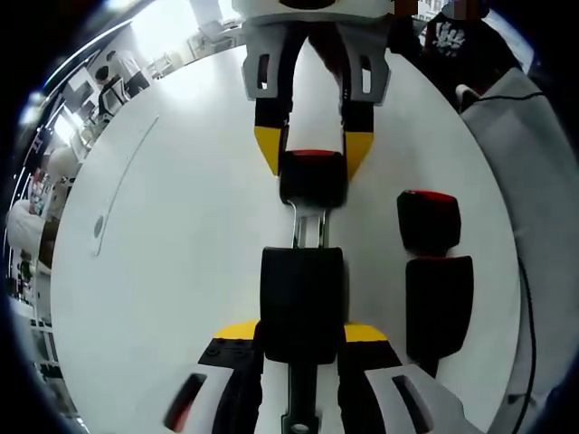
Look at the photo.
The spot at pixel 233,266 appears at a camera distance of 13.8 centimeters.
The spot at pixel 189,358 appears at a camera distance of 11.4 centimeters.
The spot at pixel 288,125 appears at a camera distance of 13.5 centimeters.
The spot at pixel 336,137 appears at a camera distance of 17.1 centimeters.
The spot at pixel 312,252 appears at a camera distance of 10.4 centimeters.
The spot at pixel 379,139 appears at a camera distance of 16.7 centimeters.
